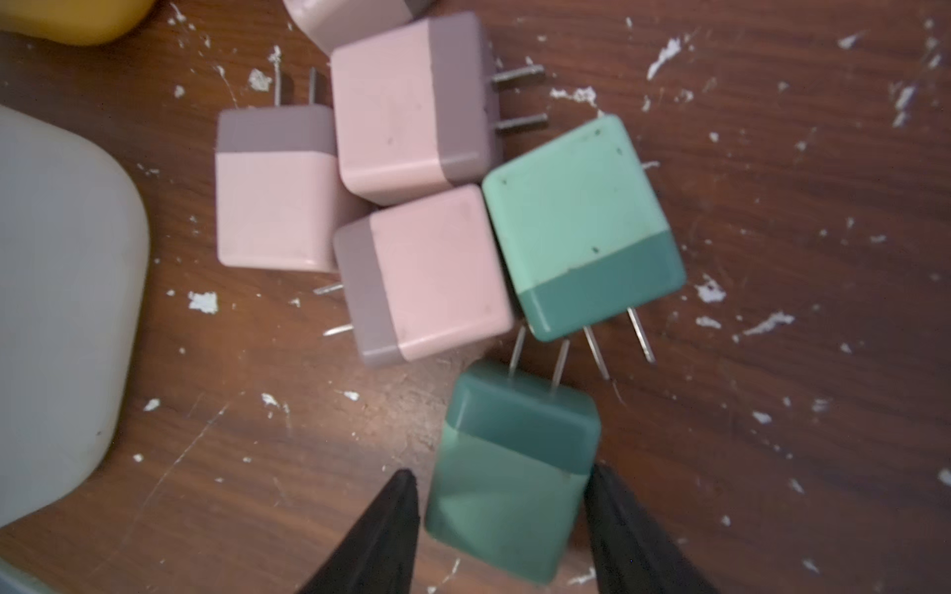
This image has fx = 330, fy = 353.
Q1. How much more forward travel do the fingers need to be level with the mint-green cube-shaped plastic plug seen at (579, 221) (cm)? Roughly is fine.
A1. 3 cm.

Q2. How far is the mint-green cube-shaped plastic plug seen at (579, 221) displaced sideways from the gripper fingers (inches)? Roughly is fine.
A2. Right 1 in.

